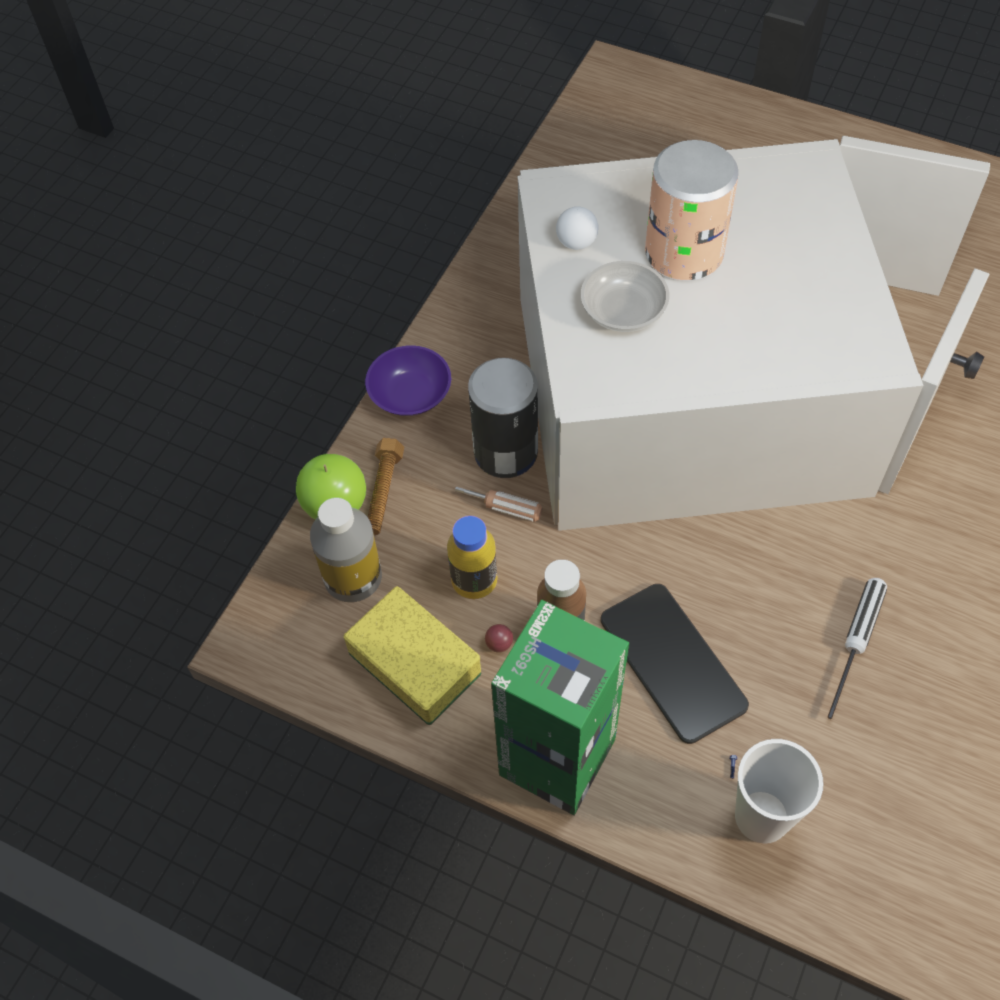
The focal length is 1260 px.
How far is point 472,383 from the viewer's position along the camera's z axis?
1.197 metres

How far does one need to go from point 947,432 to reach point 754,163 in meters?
0.340

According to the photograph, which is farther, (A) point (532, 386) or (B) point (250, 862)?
(B) point (250, 862)

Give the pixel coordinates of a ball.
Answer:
(577, 228)

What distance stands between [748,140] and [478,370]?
1.806ft

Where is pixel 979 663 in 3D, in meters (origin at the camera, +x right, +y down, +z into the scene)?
(0.443, 0.151, 1.165)

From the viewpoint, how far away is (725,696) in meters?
1.147

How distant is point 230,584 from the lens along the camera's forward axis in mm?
2270

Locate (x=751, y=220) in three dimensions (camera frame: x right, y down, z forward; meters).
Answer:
(0.241, -0.268, 1.208)

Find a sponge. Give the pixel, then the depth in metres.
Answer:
[413,655], 1.142 metres

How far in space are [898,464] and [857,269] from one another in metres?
0.192

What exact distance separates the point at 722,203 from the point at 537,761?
0.501 meters

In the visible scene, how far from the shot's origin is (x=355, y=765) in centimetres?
208.7

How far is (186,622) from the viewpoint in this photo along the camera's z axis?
223.3 centimetres

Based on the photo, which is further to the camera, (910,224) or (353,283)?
(353,283)

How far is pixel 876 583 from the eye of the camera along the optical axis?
46.84 inches

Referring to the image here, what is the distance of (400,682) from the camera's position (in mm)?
1129

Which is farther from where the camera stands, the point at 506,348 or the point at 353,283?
the point at 353,283

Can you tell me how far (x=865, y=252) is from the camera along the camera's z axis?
46.58 inches
